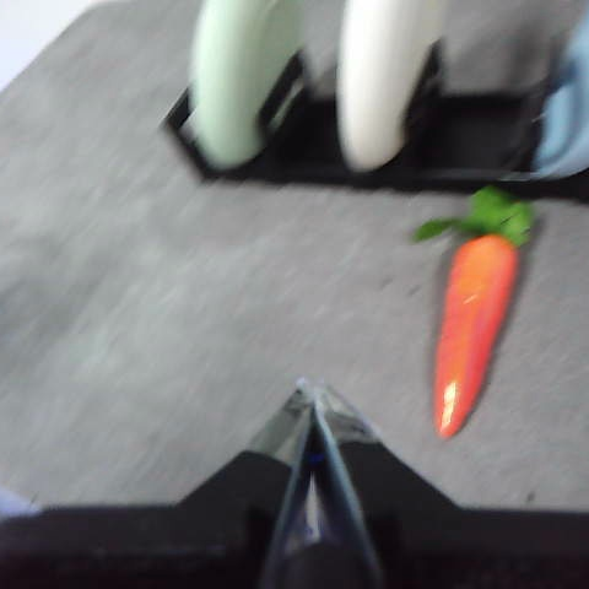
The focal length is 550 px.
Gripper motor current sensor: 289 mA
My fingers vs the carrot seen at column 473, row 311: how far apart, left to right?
Right: 4.1 inches.
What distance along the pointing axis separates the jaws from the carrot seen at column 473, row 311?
Roughly 8.6 inches.
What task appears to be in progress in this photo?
The robot may be preparing to pick up an item from the grey surface, although the exact task is not certain.
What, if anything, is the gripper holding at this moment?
The gripper does not appear to be holding anything.
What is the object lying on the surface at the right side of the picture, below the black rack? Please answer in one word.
Carrot
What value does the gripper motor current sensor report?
The gripper motor current sensor reports 289 mA.
